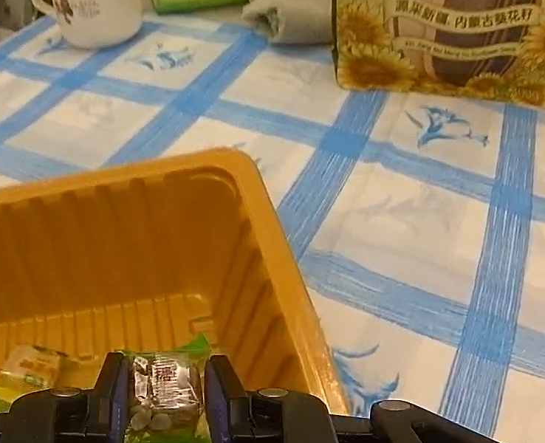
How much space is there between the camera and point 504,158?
36.1cm

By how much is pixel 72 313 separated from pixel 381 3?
0.933 feet

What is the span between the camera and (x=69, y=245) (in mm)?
244

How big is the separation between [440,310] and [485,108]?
20.7 centimetres

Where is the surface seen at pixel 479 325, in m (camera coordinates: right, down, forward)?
(0.106, 0.051, 0.263)

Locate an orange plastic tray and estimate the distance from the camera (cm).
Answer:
(139,198), 24.2 cm

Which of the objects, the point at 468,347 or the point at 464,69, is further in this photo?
the point at 464,69

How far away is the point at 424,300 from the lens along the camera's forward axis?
274 millimetres

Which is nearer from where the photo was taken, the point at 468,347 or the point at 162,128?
the point at 468,347

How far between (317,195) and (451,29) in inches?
6.66

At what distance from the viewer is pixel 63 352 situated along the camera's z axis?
24.0 cm

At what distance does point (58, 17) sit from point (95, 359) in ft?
1.135

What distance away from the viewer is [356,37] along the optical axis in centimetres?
38.9

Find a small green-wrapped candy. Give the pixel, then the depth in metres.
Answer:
(165, 387), 0.133 metres

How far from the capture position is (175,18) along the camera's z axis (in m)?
0.515

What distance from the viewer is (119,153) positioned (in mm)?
354

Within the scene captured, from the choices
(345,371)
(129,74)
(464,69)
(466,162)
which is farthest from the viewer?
(129,74)

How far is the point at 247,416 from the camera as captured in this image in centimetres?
10.2

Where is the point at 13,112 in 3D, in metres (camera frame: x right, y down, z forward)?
(-0.201, -0.088, 0.396)
